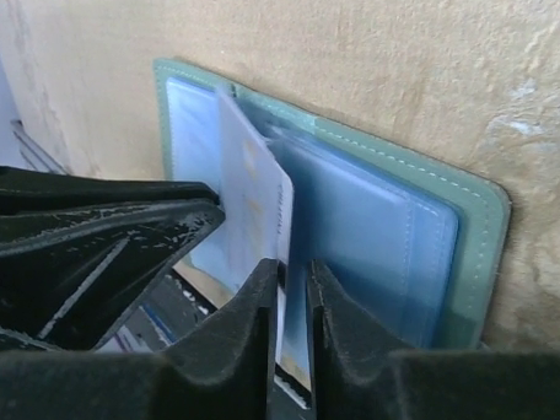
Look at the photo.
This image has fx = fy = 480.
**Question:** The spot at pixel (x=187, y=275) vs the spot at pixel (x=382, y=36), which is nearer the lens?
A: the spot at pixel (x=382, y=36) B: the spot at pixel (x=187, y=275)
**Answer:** A

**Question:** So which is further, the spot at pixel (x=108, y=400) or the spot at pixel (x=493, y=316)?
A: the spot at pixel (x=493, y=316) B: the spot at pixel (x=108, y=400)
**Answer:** A

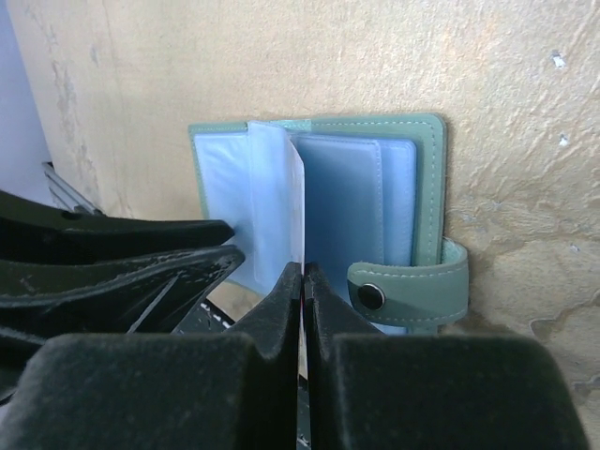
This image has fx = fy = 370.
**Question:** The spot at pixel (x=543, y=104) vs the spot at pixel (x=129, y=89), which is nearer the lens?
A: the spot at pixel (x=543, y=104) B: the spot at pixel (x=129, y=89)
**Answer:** A

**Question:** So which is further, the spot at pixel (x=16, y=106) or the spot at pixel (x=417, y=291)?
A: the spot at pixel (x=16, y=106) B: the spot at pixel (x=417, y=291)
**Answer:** A

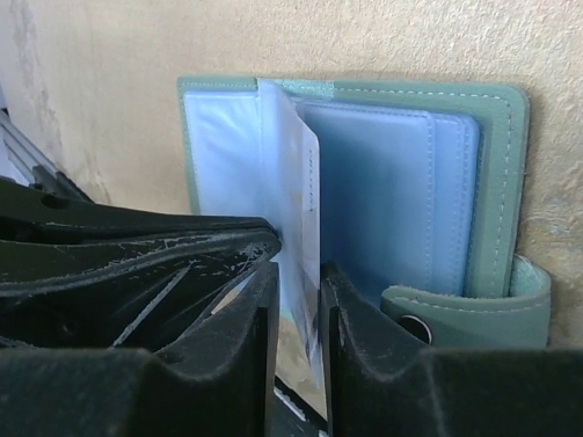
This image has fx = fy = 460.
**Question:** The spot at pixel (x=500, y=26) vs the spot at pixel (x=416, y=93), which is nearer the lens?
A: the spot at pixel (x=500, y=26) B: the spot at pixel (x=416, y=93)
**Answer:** A

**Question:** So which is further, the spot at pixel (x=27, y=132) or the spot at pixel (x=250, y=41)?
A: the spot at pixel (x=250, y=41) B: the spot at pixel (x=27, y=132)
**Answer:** B

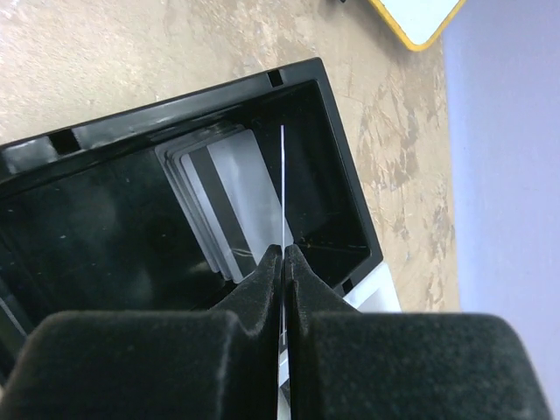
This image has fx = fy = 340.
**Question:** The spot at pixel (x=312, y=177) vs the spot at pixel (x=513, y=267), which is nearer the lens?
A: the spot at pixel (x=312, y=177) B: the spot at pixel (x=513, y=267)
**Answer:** A

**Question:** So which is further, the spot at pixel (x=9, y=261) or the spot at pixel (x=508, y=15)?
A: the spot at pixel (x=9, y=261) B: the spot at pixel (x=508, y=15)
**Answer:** B

